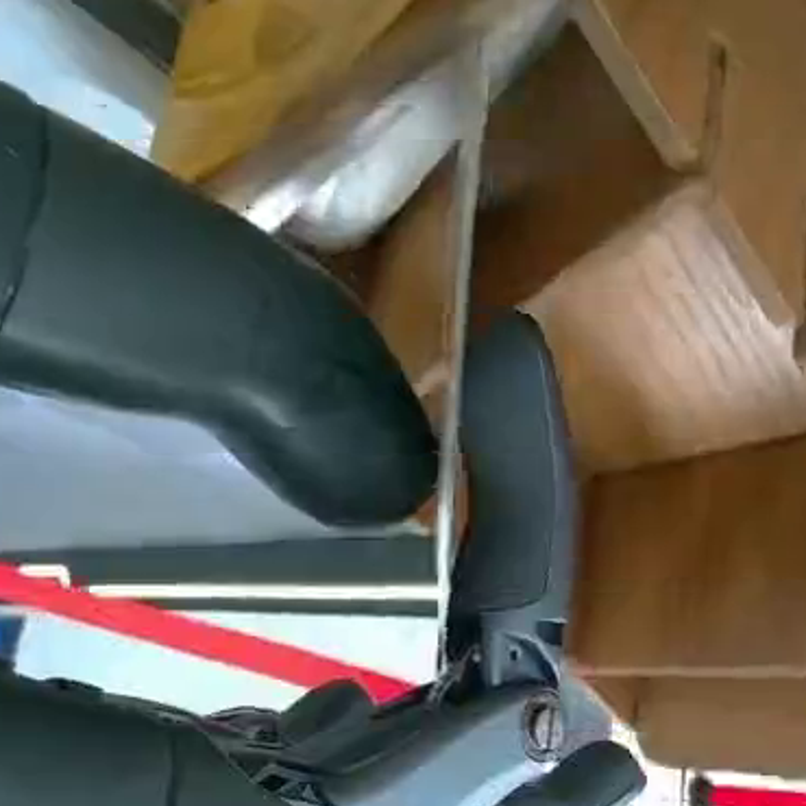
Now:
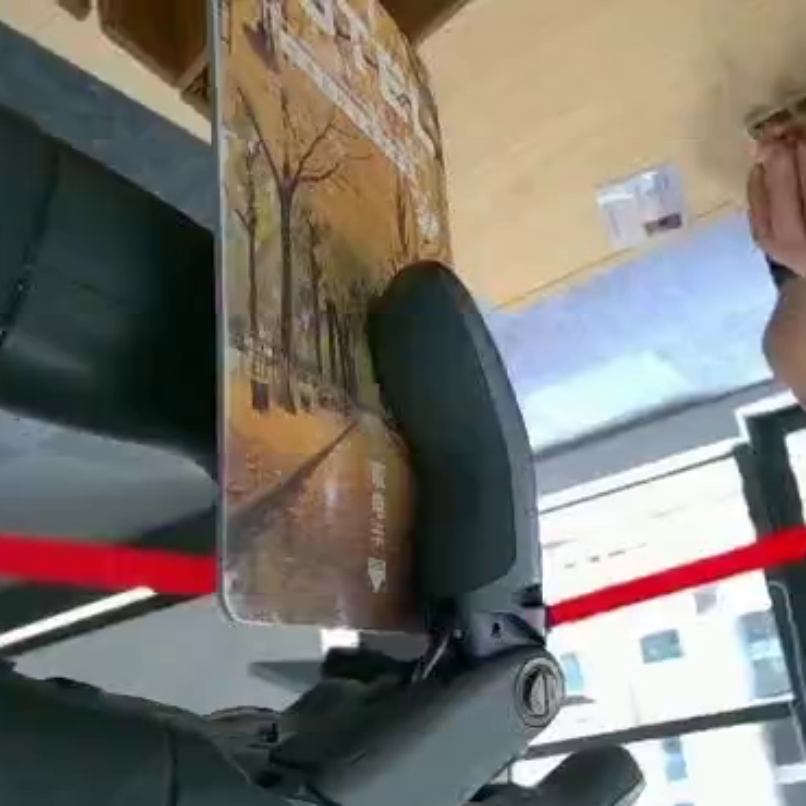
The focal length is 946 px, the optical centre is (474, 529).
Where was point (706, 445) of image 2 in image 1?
out of view
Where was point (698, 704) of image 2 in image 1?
out of view
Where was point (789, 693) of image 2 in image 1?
out of view
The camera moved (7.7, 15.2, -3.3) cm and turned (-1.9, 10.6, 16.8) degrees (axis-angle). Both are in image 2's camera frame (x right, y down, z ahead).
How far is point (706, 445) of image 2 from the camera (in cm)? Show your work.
In image 1: out of view, so can't triangulate
Estimated depth: about 351.1 cm
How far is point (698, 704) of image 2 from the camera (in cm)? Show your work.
In image 1: out of view, so can't triangulate
Estimated depth: about 345.0 cm
